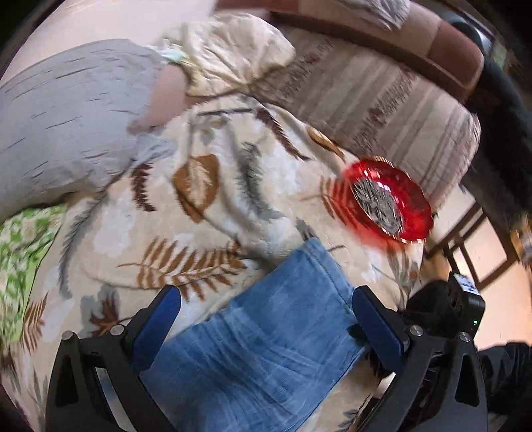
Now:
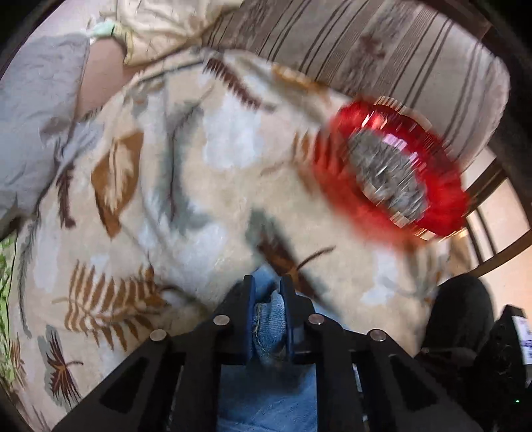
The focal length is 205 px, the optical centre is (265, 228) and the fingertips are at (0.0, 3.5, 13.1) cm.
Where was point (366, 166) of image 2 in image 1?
[364, 201]
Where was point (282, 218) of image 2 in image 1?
[313, 226]
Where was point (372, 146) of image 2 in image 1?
[369, 190]
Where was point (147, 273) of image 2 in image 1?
[234, 246]
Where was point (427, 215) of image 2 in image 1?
[403, 233]
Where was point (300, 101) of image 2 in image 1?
[324, 156]
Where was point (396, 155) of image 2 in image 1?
[384, 196]
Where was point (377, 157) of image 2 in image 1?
[372, 197]
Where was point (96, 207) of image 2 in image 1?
[177, 201]
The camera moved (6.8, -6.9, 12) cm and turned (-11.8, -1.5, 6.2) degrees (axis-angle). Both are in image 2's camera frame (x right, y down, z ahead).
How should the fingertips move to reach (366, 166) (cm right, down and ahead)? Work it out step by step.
In image 1: (364, 201)
Lens distortion: too large to triangulate
Depth by eye: about 21.7 cm
Right of the camera: about 12.2 cm
Down from the camera: about -7.5 cm
From the fingertips = (right, down, depth) - fingertips = (12.2, -7.5, 21.7) - (0.0, 3.5, 13.1) = (12.2, -11.0, 8.6) cm
Between the fingers? no
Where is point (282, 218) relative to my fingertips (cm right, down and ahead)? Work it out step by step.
In image 1: (313, 226)
Lens distortion: small
Corrected for the turn = (313, 226) rotated by (11.8, 1.5, -6.2) degrees = (317, 177)
Parallax in y = 177 - 218 = -41 px
Pixels from centre = 177 - 228 = -51 px
Depth = (focal length * move down - pixels from centre * move ahead) / parallax = (205 * (-6.9) - (-51) * 12) / (-41) = (-1414.5 - (-612)) / (-41) = -802.5 / (-41) = 19.6 cm
Right of the camera = (x - centre x) * depth / focal length = (282 - 265) * 19.6 / 205 = 1.6 cm
Down from the camera = (y - centre y) * depth / focal length = (218 - 228) * 19.6 / 205 = -1.0 cm
From the fingertips = (right, down, depth) - fingertips = (1.6, -1.0, 19.6) - (0.0, 3.5, 13.1) = (1.6, -4.5, 6.5) cm
Between the fingers? no
